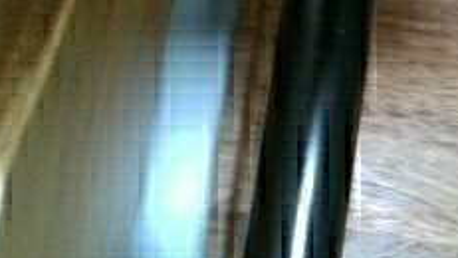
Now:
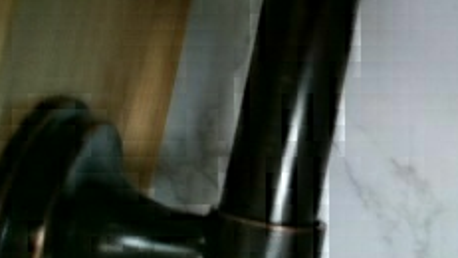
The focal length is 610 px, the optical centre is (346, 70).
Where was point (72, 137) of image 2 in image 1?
on the gripper
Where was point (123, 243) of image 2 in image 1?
out of view
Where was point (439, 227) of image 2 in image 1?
out of view
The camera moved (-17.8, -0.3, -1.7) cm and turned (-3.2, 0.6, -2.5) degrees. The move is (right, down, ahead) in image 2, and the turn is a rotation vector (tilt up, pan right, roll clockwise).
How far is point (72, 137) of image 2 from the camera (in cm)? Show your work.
Match in image 1: it moves with the camera, so can't triangulate
Depth by eye: about 10.7 cm
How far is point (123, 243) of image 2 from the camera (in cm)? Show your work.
Match in image 1: out of view, so can't triangulate
Depth by eye: about 10.9 cm
